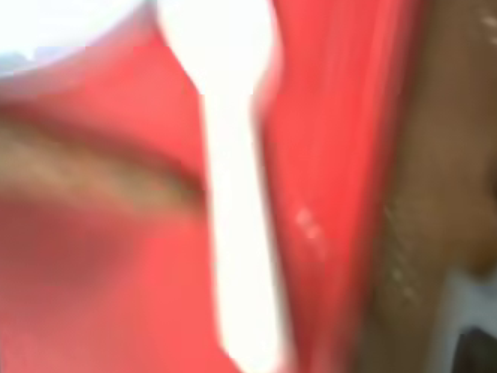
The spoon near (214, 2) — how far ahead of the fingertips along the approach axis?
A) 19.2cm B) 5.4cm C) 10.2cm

C

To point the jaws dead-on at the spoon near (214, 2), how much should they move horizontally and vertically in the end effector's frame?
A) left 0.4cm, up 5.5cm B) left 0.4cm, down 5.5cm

A

